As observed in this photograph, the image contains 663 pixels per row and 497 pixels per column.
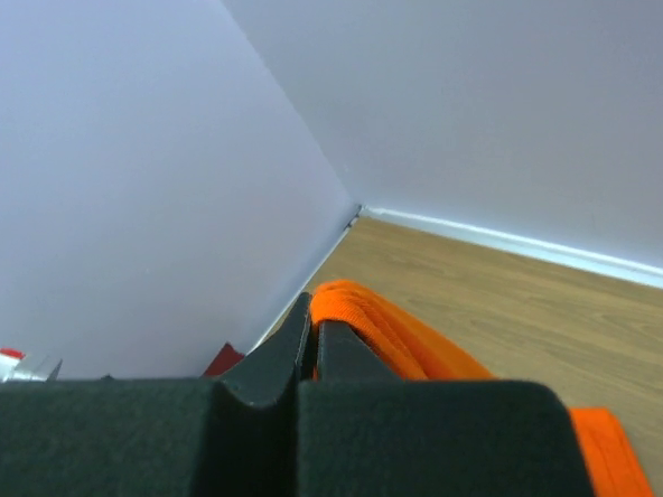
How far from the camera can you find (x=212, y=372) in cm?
79.8

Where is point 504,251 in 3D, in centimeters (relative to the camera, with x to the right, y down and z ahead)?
(28.7, 0.5, 72.3)

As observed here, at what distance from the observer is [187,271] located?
779mm

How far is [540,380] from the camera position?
0.566 meters

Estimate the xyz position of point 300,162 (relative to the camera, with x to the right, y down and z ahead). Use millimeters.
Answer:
(-62, -174, 891)

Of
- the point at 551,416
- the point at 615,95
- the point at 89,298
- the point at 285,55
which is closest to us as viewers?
the point at 551,416

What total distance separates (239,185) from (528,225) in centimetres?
50.2

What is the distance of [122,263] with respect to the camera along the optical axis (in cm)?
70.2

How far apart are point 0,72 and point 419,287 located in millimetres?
672

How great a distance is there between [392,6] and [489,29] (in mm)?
128

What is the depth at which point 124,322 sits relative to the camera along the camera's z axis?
2.380 ft

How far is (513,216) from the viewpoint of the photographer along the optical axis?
2.283 feet

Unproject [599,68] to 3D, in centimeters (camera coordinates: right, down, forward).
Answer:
(27.0, -18.1, 43.2)

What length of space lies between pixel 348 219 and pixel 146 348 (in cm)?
49.6

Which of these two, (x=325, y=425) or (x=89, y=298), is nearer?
(x=325, y=425)

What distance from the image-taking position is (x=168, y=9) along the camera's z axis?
66.2cm

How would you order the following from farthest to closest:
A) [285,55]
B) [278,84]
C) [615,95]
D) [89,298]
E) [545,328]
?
1. [278,84]
2. [285,55]
3. [89,298]
4. [545,328]
5. [615,95]

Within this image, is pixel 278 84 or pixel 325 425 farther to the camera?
pixel 278 84

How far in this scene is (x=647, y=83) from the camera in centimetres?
41.4

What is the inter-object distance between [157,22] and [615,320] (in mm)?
775

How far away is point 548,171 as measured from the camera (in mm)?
580

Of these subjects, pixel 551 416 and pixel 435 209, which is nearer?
pixel 551 416

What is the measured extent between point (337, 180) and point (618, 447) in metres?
0.685
